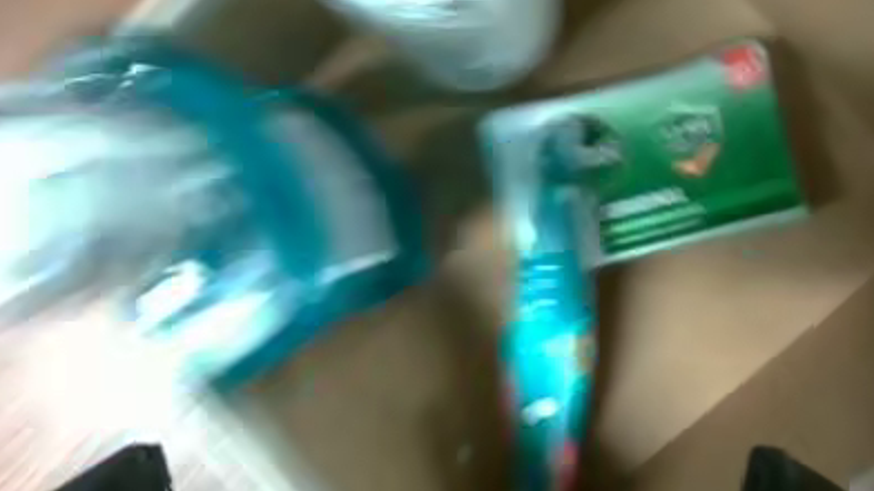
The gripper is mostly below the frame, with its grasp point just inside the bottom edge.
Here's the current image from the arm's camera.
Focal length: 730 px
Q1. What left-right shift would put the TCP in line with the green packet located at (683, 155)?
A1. right 0.069 m

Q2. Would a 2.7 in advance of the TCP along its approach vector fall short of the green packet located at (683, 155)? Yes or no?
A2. yes

